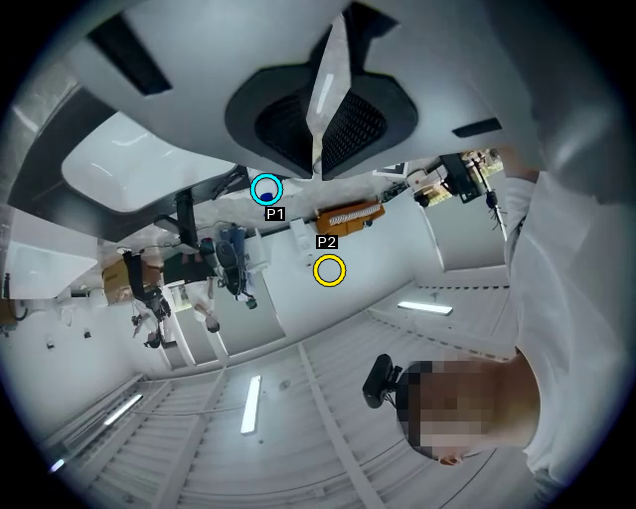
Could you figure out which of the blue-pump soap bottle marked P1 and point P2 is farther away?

Point P2 is farther.

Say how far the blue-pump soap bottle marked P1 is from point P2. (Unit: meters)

Roughly 3.35 m in a straight line.

